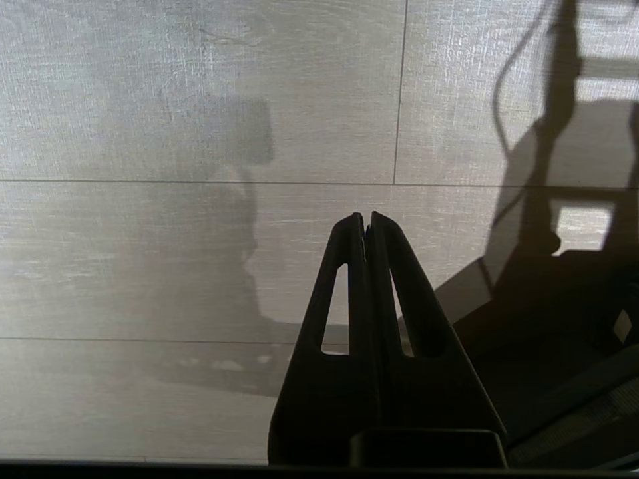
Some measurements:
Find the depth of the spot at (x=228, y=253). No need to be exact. about 463 millimeters
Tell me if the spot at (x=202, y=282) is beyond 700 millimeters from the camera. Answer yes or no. no
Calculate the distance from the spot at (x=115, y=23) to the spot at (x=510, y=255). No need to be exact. about 439 millimeters
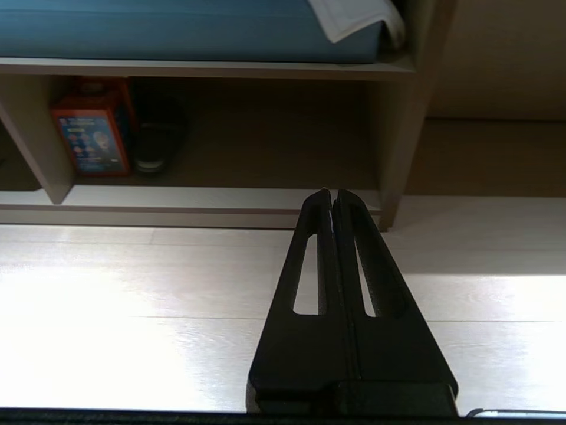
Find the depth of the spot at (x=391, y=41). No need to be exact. about 698 millimeters
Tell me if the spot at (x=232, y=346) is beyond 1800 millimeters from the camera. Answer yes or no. no
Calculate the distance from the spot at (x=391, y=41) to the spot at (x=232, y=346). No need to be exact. about 661 millimeters
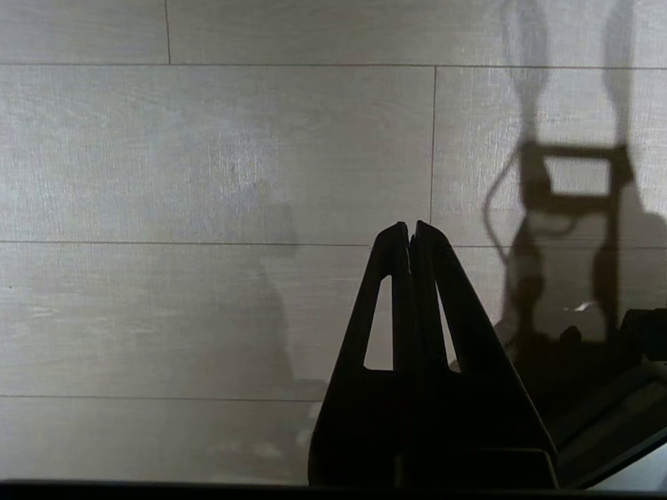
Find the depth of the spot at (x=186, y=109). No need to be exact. about 507 millimeters
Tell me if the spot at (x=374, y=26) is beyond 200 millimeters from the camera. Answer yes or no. yes
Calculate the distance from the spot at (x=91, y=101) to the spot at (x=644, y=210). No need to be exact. about 626 millimeters
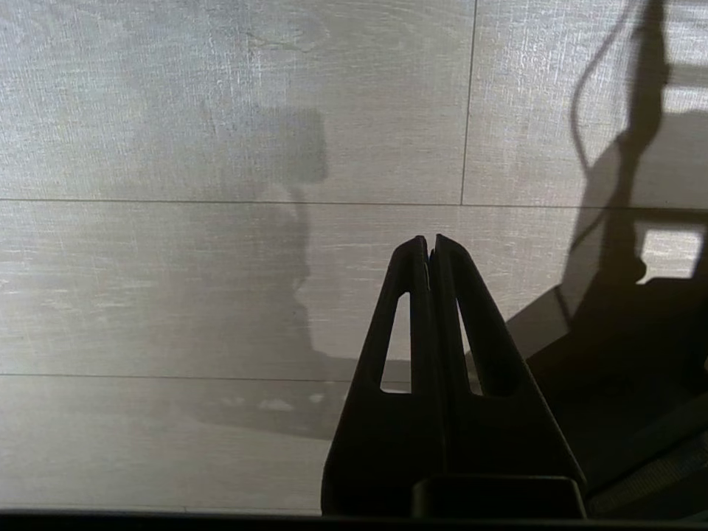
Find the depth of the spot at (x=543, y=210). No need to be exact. about 420 millimeters
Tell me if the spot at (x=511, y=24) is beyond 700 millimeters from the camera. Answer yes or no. no
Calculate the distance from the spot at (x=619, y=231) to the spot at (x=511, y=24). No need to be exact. about 205 millimeters
